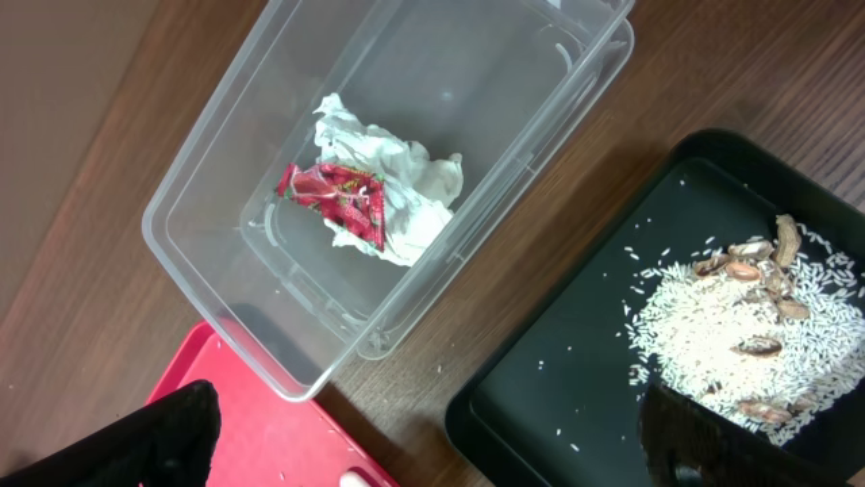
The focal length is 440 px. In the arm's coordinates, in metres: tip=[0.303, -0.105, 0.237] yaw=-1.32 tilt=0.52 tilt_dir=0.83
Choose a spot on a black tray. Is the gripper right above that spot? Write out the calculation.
Black tray: at (521, 401)
Spot straight below the gripper: (527, 290)
Offset right in the picture ≈ -0.004 m
Offset up in the picture ≈ -0.084 m
Picture right, in the arm's axes = (cos(yaw), sin(yaw)) = (cos(-1.32), sin(-1.32)) = (0.248, -0.969)
Picture up, in the arm's axes = (-sin(yaw), cos(yaw)) = (0.969, 0.248)
Move = offset right × picture right + offset up × picture up = -0.004 × (0.248, -0.969) + (-0.084) × (0.969, 0.248) = (-0.082, -0.017) m
Target = tip + move = (0.303, -0.105) + (-0.082, -0.017) = (0.221, -0.122) m
Length of the move = √((-0.082)² + (-0.017)²) = 0.084 m
Lined up (within 0.02 m)? 0.084 ≥ 0.02, so no
